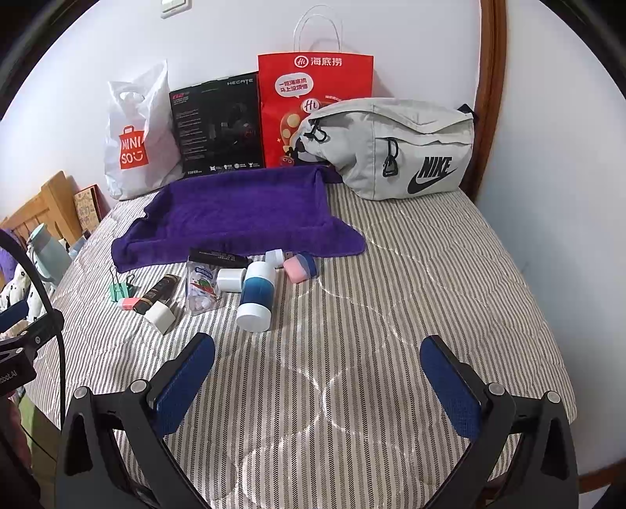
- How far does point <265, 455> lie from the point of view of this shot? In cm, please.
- About 15.7cm
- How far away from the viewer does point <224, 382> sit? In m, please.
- About 0.204m
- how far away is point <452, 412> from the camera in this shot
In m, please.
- About 0.068m
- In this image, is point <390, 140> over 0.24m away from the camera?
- Yes
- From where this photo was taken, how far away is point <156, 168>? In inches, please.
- About 17.5in
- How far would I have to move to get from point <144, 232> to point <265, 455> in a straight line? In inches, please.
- About 15.2in
